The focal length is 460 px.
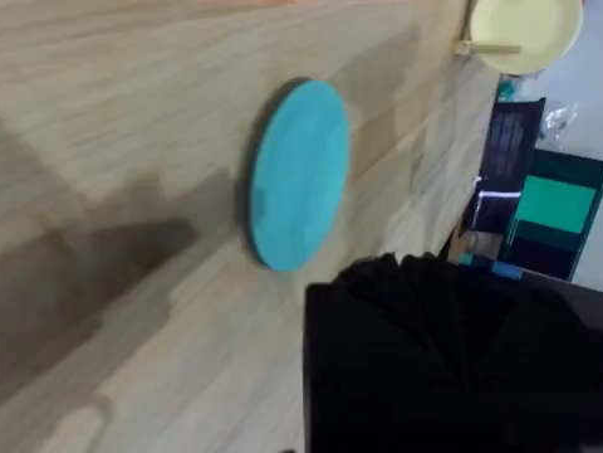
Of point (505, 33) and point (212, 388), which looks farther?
point (505, 33)

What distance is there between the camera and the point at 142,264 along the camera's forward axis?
184 mm

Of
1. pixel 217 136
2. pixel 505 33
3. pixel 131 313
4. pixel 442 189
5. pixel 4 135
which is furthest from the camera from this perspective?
pixel 442 189

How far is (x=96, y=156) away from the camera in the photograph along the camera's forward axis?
15.3 cm

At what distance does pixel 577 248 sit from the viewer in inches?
86.59

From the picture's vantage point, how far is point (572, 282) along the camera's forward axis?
2340 mm

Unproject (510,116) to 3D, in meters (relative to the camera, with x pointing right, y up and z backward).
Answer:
(0.807, 0.424, -1.784)

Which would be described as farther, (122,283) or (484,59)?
(484,59)

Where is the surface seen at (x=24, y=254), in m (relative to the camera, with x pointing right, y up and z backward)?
(-0.085, -0.009, -0.138)

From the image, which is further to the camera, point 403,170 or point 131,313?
point 403,170

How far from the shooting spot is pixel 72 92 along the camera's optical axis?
140 millimetres

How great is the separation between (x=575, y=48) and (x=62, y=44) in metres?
2.47

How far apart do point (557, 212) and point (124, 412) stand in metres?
2.39

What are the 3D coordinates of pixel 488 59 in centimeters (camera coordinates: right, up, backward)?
(22.3, 19.9, -55.3)

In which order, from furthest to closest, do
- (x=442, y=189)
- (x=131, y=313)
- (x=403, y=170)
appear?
(x=442, y=189) > (x=403, y=170) > (x=131, y=313)

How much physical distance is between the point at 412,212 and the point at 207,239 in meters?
0.40

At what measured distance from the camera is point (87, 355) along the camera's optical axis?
0.17 metres

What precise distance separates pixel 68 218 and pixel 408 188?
433mm

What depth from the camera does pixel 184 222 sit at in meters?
0.20

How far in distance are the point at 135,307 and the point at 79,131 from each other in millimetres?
75

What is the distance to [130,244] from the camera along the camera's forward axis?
175 mm

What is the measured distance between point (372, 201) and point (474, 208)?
2.09 metres

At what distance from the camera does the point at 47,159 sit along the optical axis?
13.8 centimetres
